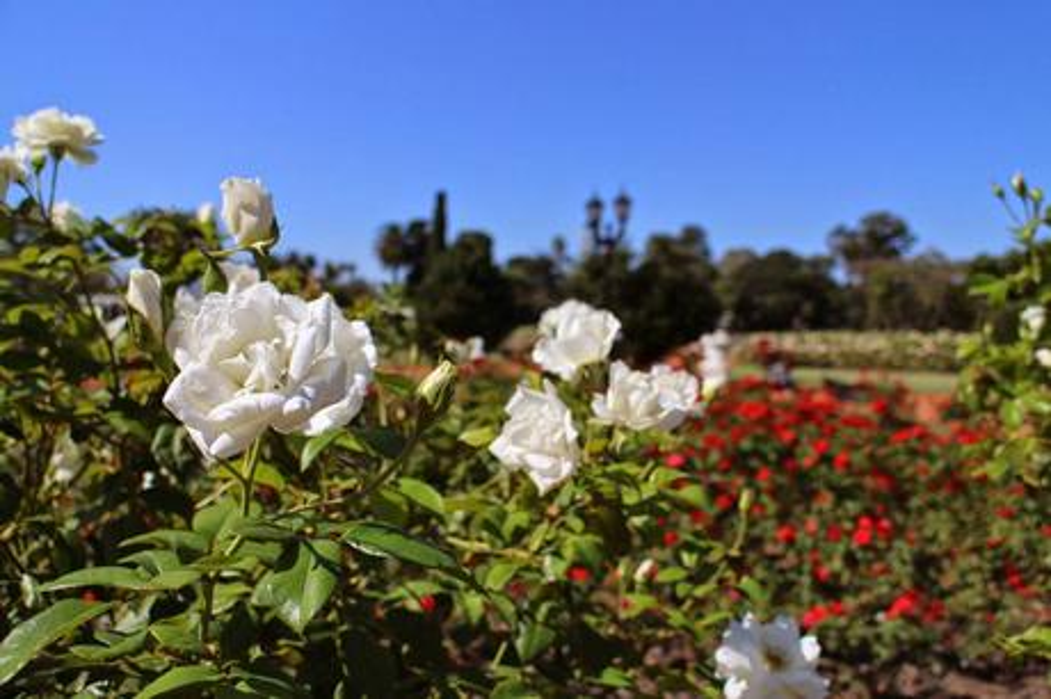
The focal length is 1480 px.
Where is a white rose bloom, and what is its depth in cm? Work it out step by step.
Pixel: (263, 366)
Edge pixels: (179, 373), (375, 359)
Apparent size = √((375 − 179)² + (373 − 359)²) = 196 px
Physical size ≈ 9.5 cm
Distance = focal length × physical size / apparent size = 1480 × 9.5 / 196 = 71.7 cm
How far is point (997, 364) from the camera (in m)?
0.892
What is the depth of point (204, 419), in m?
0.708
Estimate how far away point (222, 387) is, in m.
0.710
